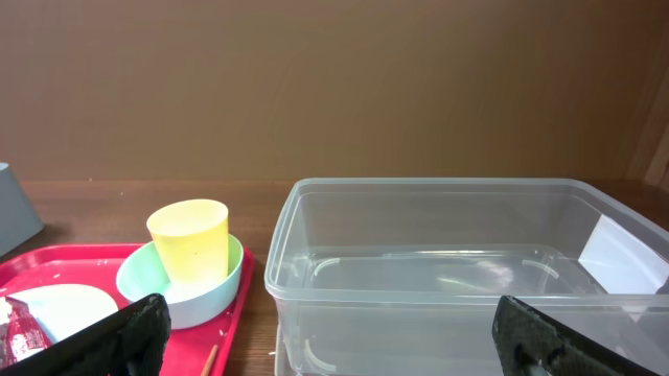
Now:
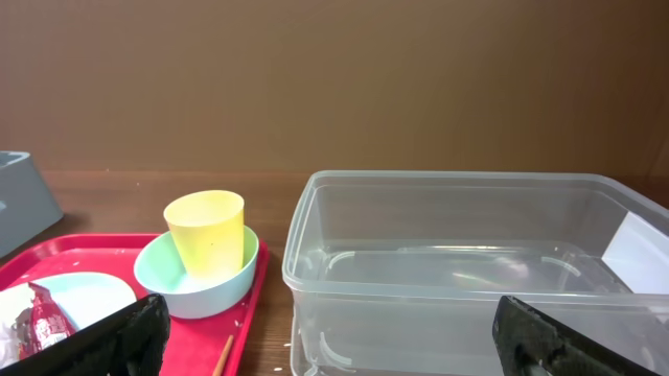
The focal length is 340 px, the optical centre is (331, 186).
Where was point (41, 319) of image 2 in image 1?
[18, 334]
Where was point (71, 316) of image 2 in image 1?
[50, 331]
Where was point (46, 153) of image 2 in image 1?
[25, 162]
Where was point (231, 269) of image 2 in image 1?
[216, 278]
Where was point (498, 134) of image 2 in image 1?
[479, 140]
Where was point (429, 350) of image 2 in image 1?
[411, 354]
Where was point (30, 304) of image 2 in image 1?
[7, 319]
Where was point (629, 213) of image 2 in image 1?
[602, 216]
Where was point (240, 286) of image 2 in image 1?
[225, 295]
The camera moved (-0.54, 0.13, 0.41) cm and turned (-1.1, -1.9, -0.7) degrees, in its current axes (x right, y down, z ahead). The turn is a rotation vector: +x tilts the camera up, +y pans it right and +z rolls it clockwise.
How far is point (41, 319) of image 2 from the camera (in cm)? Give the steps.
In image 1: (18, 334)
Lens distortion: small
With the camera's turn undone = (18, 334) rotated by (1.1, 1.9, 0.7) degrees = (39, 319)
Parallax in x = 39 − 41 = -2 px, too small to triangulate
Estimated depth ≈ 28.8 cm
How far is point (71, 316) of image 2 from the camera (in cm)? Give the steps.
In image 1: (50, 331)
Lens distortion: small
With the camera's turn undone = (50, 331) rotated by (1.1, 1.9, 0.7) degrees = (69, 316)
Parallax in x = 69 − 71 = -2 px, too small to triangulate
Estimated depth ≈ 30.8 cm
